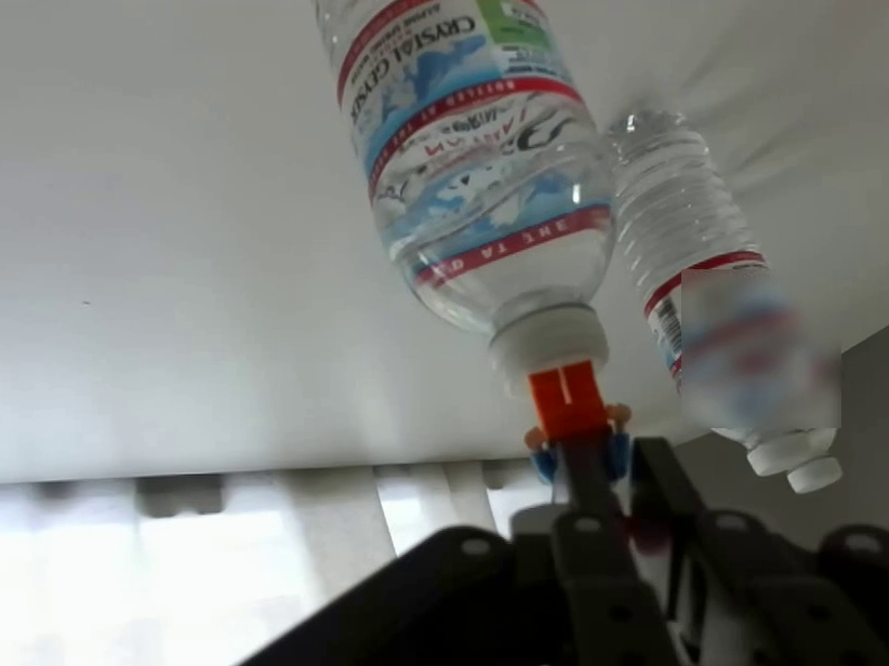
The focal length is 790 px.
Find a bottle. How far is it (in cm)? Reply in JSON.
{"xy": [750, 369], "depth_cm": 35.9}
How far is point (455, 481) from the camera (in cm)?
83.5
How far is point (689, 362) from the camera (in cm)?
37.5
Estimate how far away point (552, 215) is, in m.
0.190
